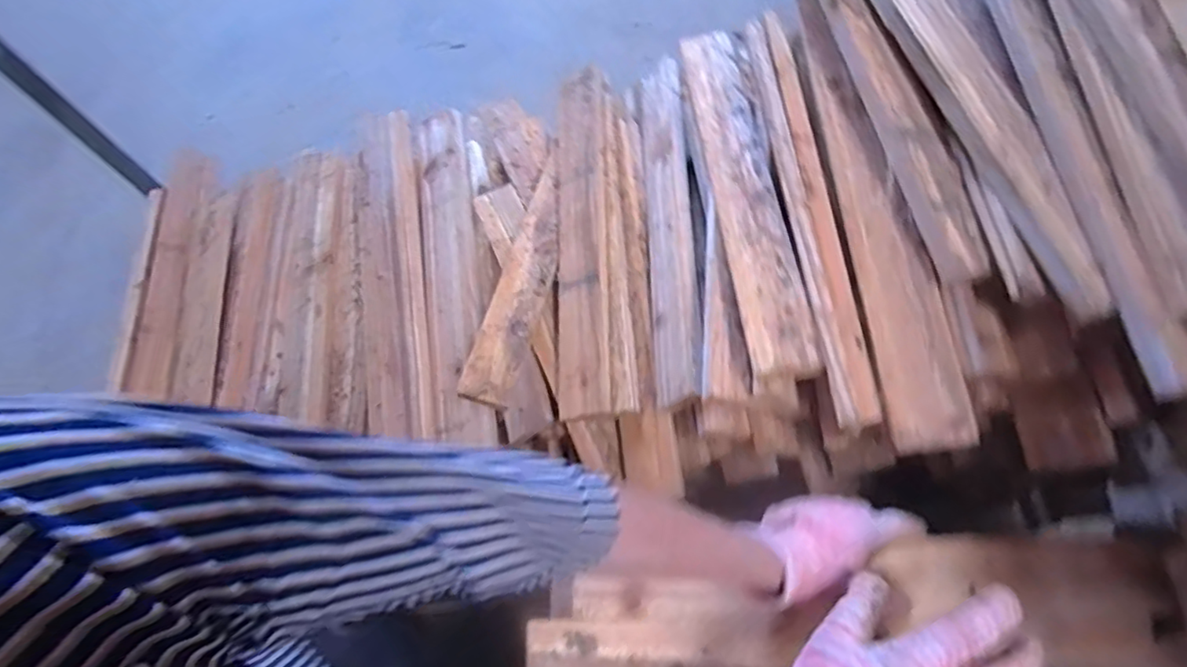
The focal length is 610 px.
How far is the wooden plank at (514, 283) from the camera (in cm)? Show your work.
Edge pixels: (553, 154), (460, 395)
Actual span ≈ 33.0 cm
Span in pixels = sqrt((553 - 460)^2 + (395 - 154)^2) = 258 px
Depth = focal length * actual span / span in pixels = 610 * 33.0 / 258 = 78.0 cm
